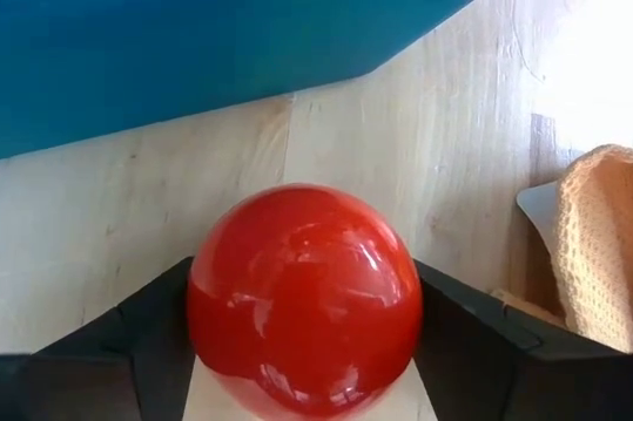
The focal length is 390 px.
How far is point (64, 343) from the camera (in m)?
0.061
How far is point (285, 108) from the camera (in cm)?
12.2
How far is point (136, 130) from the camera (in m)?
0.114
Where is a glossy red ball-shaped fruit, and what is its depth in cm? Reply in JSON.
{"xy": [302, 298], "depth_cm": 7.4}
